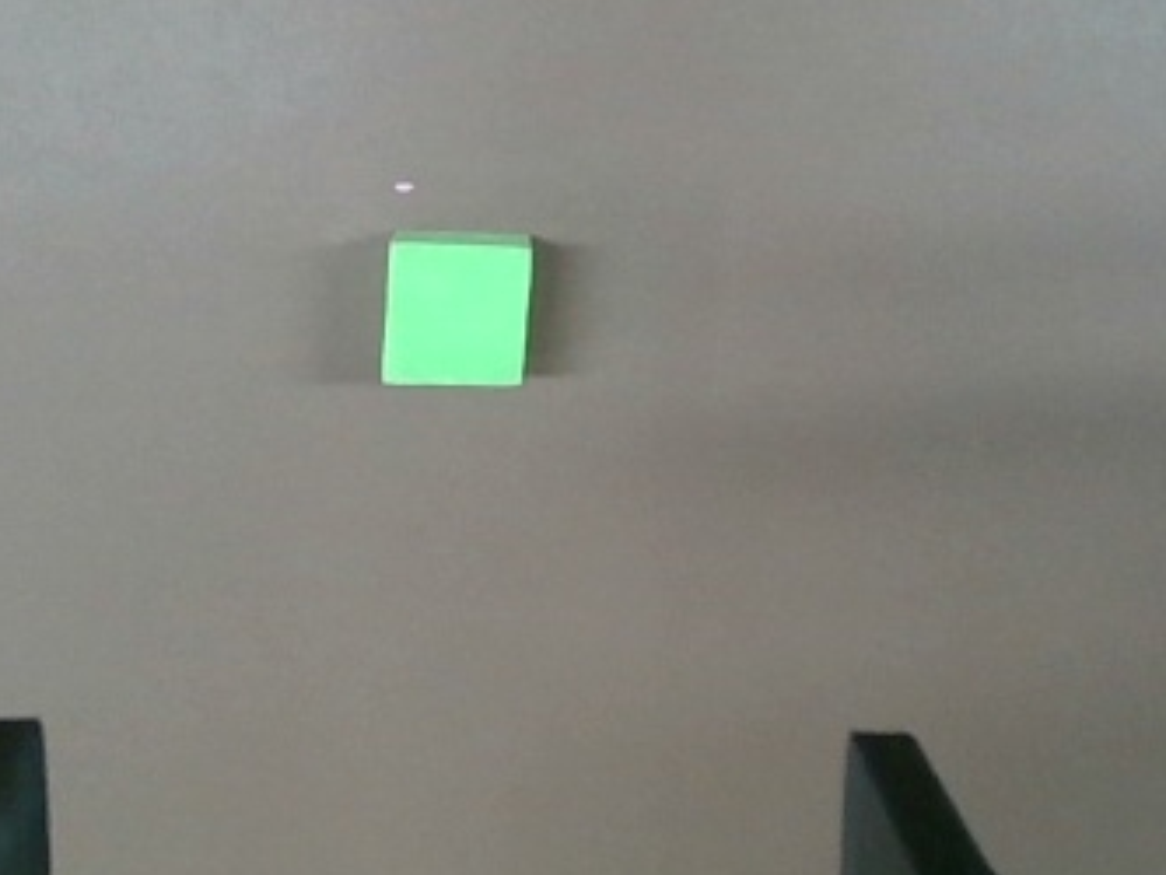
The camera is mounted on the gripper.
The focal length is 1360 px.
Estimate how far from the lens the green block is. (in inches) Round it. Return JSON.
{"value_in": 22}

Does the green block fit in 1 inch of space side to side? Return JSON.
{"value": false}

